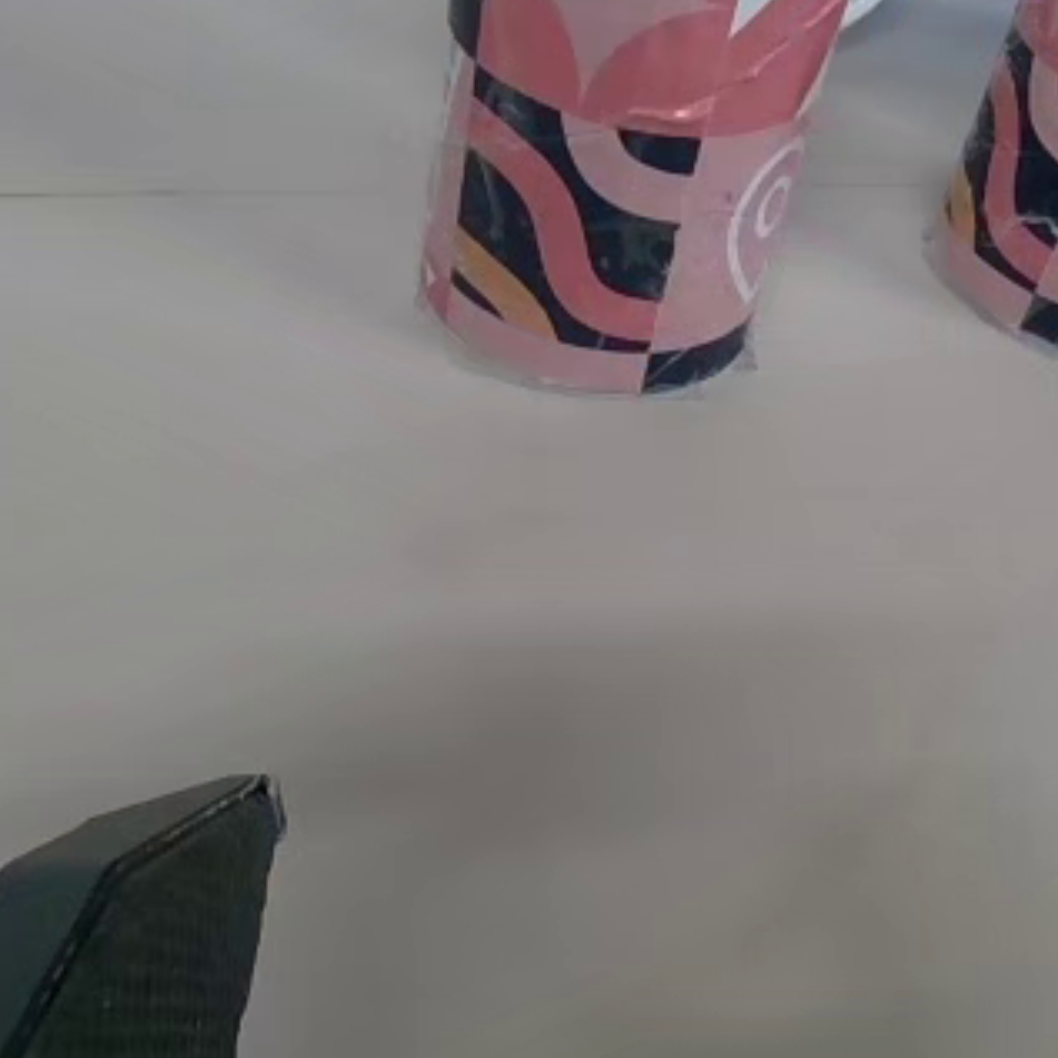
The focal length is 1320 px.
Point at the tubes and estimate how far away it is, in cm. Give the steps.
Location: (622, 145)
Opposite edges: (446, 117), (798, 151)
Span in pixels = sqrt((798 - 446)^2 + (151 - 117)^2) = 354 px
Physical span ≈ 6.0 cm
Distance from the camera = focal length * physical span / span in pixels = 1320 * 6.0 / 354 = 22.4 cm
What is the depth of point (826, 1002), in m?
0.156
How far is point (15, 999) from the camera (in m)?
0.066
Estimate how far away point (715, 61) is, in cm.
19.9
